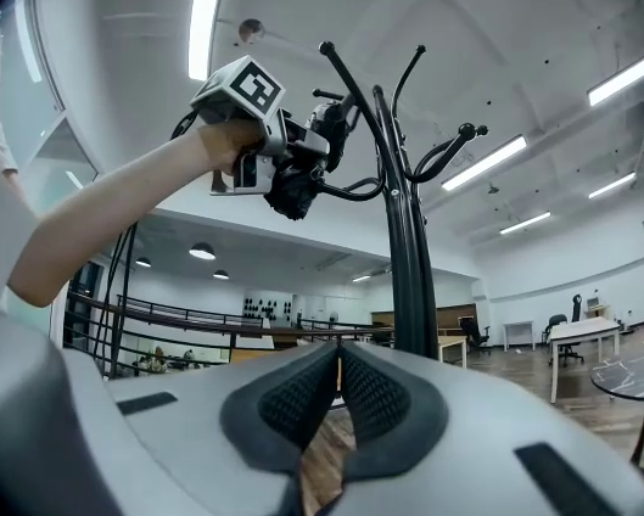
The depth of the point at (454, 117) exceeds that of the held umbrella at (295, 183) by 1.53 metres.
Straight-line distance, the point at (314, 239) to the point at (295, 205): 2.22 metres.
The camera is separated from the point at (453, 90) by 1.46 metres.
